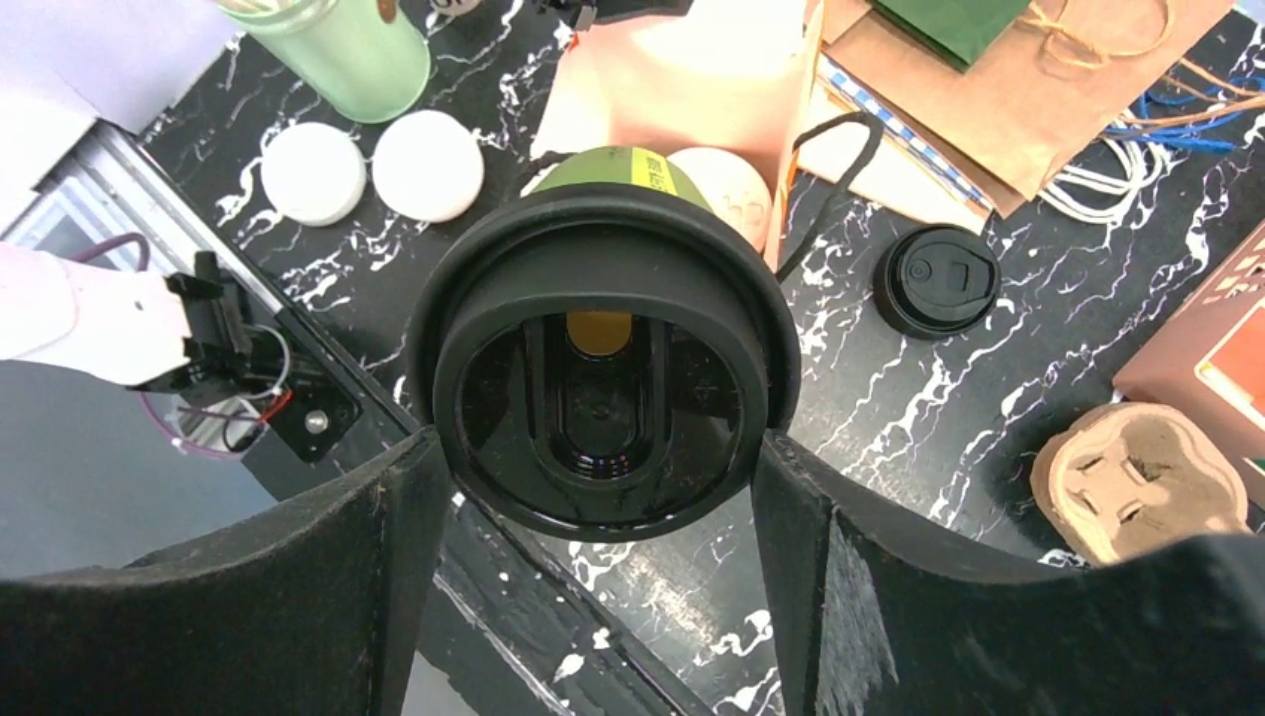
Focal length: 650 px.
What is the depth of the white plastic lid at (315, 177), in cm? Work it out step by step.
True size: about 9.2 cm
Opposite edges: (280, 133), (345, 214)
Apparent size = sqrt((345 - 280)^2 + (214 - 133)^2) = 104 px
Distance from the camera = focal length * true size / apparent size = 650 * 9.2 / 104 = 57.5 cm
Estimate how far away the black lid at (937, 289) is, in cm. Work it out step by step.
True size: about 8.6 cm
Opposite edges: (937, 225), (937, 339)
Apparent size = 339 - 225 = 114 px
Distance from the camera = focal length * true size / apparent size = 650 * 8.6 / 114 = 49.0 cm
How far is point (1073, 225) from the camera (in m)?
0.515
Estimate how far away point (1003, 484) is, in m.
0.501
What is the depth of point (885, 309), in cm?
51.3
